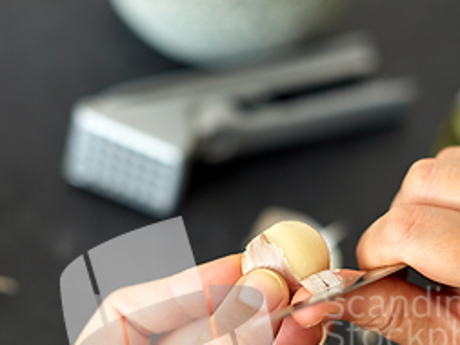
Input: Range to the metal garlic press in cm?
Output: 41.9
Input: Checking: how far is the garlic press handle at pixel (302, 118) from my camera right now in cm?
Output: 43.1
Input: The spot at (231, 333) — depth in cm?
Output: 27.3
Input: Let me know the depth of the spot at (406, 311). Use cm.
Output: 29.3
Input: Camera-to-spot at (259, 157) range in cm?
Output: 44.0
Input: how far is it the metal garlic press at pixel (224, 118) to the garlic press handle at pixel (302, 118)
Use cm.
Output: 3.8
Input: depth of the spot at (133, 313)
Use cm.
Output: 30.5
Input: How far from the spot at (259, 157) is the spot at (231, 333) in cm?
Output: 18.5
